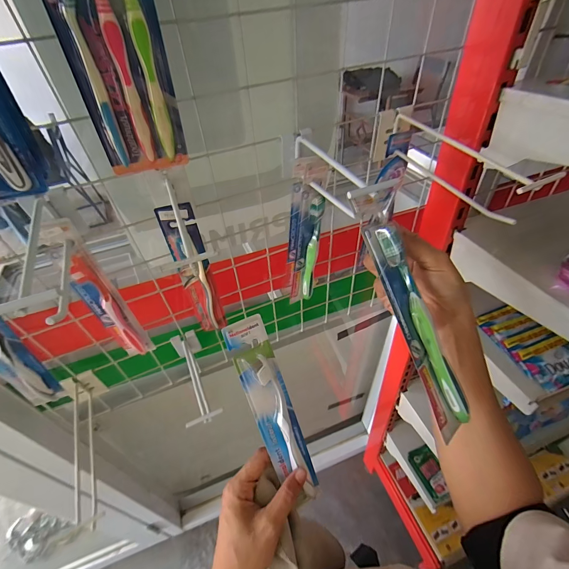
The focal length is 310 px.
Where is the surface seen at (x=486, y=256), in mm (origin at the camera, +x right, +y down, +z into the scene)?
(289, -40, 443)

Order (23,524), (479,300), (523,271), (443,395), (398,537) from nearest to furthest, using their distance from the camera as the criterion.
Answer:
(443,395), (523,271), (479,300), (398,537), (23,524)

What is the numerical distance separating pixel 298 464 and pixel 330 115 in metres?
0.416

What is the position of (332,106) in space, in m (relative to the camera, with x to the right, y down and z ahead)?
(0.061, -0.225, 0.391)

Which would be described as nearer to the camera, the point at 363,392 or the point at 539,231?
the point at 539,231

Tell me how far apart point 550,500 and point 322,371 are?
0.883 metres

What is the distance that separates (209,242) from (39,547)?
1.581 meters

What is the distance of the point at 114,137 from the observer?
0.268 metres

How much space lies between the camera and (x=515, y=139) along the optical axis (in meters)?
0.363

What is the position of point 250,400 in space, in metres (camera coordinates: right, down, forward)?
(-0.034, 0.117, 0.313)

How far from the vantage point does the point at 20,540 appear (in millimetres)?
1229

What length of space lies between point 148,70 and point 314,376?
1.416 metres

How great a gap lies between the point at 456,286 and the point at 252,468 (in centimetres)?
27.2

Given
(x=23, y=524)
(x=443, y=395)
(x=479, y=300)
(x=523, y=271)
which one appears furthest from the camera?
(x=23, y=524)

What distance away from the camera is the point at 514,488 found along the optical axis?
30.1 centimetres

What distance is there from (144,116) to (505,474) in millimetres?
473

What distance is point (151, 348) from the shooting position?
1.528 ft

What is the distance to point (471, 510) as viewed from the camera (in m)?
0.317

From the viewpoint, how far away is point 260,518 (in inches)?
11.75

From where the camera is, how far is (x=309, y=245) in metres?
0.439

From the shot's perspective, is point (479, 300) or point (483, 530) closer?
point (483, 530)

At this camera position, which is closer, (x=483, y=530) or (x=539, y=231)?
(x=483, y=530)

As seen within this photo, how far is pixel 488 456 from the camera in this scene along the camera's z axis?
0.306 meters
